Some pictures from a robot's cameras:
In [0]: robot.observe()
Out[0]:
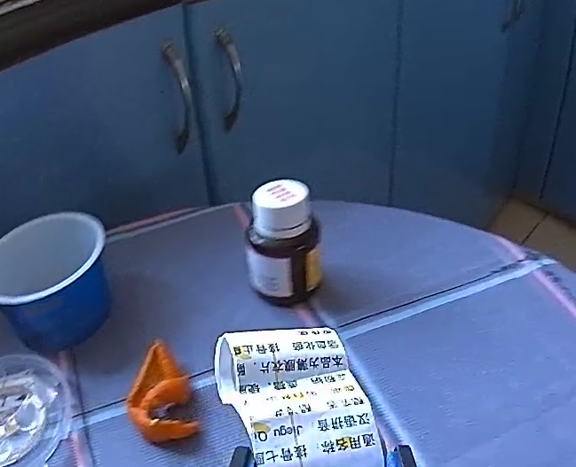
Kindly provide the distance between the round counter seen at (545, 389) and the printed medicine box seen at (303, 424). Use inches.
8.5in
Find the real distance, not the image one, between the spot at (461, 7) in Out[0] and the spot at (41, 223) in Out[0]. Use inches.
30.0in
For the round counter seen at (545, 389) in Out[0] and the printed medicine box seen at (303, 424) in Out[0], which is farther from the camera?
the round counter
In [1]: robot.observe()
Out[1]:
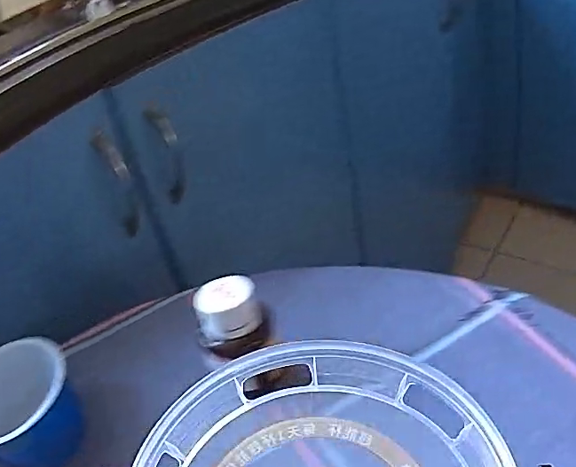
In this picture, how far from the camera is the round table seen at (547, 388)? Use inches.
11.3in
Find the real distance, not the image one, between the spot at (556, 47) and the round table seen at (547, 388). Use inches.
45.8in
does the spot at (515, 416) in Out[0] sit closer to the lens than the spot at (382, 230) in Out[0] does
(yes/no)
yes
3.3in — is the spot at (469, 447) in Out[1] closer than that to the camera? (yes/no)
no
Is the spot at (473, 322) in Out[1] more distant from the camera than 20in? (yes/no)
no
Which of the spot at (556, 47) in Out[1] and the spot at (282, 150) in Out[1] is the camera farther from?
the spot at (556, 47) in Out[1]
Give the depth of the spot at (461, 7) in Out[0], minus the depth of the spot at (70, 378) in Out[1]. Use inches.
18.4in
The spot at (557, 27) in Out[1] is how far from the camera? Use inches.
45.2in
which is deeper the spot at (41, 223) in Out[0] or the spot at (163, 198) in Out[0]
the spot at (163, 198) in Out[0]
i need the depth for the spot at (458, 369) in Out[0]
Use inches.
11.3in
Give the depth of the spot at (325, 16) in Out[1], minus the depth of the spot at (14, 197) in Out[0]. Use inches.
11.6in
